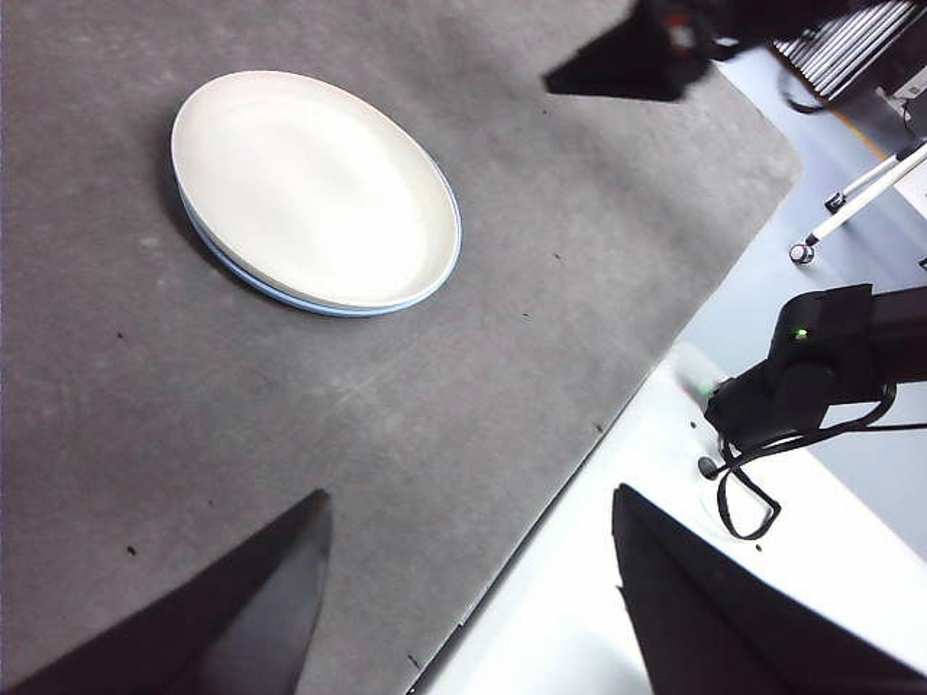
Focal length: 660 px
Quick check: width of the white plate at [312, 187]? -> 0.208 metres
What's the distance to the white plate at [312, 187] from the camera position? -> 0.490 metres
